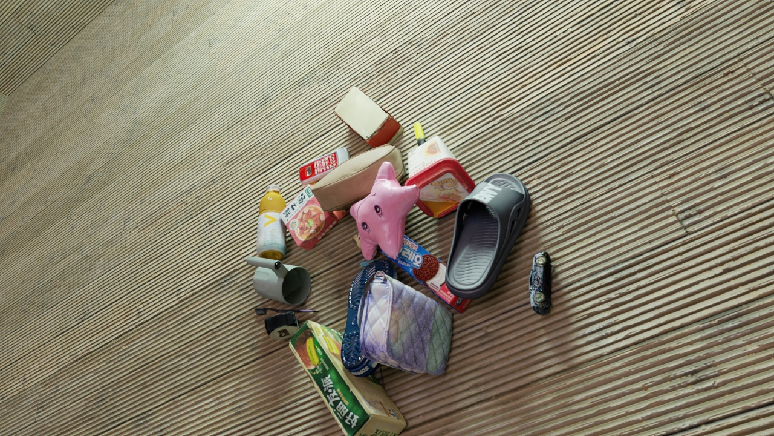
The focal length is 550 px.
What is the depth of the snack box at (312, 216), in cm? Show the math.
Edges: (343, 210), (304, 249)
Real span ≈ 12.5 cm
Span in the image = √((343 − 304)² + (249 − 210)²) = 55 px
Distance from the camera = focal length × real span ÷ span in the image = 550 × 12.5 ÷ 55 = 125.0 cm
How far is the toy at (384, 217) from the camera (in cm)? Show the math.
Edges: (416, 185), (363, 257)
Real span ≈ 16.6 cm
Span in the image = √((416 − 363)² + (257 − 185)²) = 89 px
Distance from the camera = focal length × real span ÷ span in the image = 550 × 16.6 ÷ 89 = 102.6 cm
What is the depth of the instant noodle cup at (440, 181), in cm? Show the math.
Edges: (412, 149), (456, 208)
Real span ≈ 14.2 cm
Span in the image = √((456 − 412)² + (208 − 149)²) = 74 px
Distance from the camera = focal length × real span ÷ span in the image = 550 × 14.2 ÷ 74 = 105.5 cm
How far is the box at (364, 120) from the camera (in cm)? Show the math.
Edges: (344, 96), (394, 140)
Real span ≈ 15.3 cm
Span in the image = √((394 − 344)² + (140 − 96)²) = 67 px
Distance from the camera = focal length × real span ÷ span in the image = 550 × 15.3 ÷ 67 = 125.6 cm
